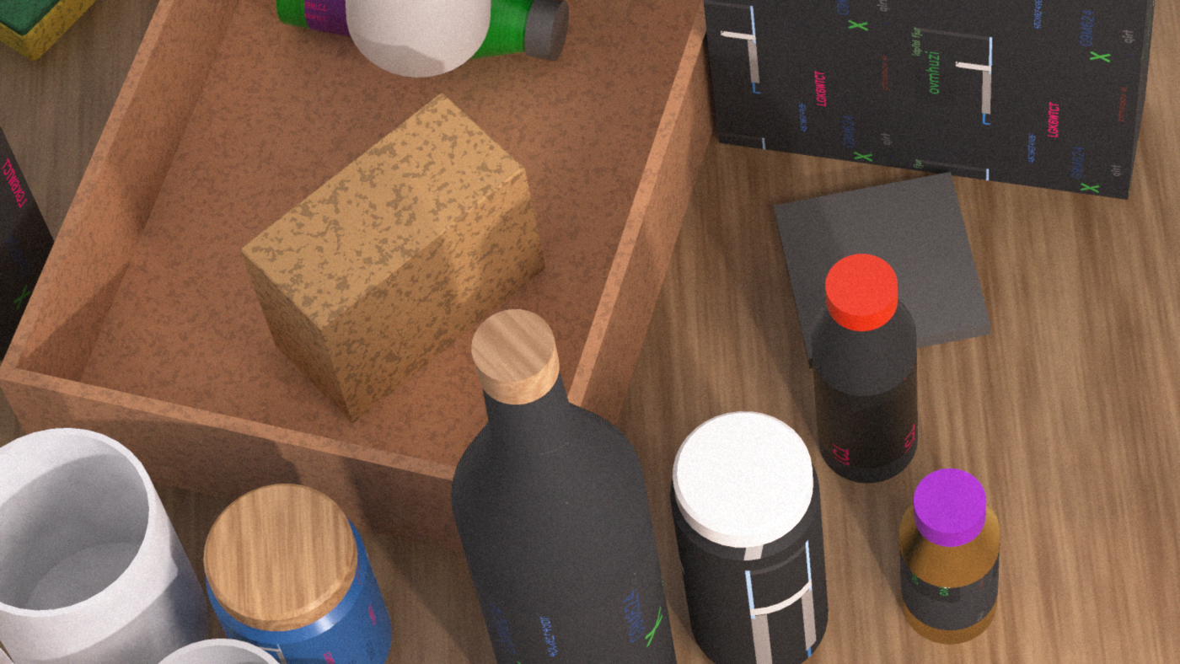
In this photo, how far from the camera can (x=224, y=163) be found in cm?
154.1

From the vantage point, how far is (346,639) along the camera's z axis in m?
1.346

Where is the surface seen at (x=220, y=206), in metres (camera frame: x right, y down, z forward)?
(-0.179, -0.061, 1.528)

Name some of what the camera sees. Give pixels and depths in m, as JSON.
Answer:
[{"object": "tile", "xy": [898, 236], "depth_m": 1.476}, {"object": "jar", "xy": [750, 540], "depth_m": 1.263}]

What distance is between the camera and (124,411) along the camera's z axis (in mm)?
1399

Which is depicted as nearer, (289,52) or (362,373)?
(362,373)

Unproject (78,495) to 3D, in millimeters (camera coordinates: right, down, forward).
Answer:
(-227, 73, 1399)

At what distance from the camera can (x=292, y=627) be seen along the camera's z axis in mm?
1320

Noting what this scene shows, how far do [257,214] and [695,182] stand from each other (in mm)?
213

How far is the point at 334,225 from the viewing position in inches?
55.51

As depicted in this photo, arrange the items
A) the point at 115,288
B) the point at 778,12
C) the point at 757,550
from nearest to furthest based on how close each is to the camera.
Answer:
the point at 757,550, the point at 778,12, the point at 115,288

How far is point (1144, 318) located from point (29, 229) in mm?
520

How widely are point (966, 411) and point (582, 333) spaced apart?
0.183m

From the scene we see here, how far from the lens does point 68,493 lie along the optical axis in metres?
1.396

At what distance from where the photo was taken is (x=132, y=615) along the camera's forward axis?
1.335m

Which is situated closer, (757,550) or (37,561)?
(757,550)

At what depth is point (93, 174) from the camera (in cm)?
145.8

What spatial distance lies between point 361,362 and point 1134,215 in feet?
1.214
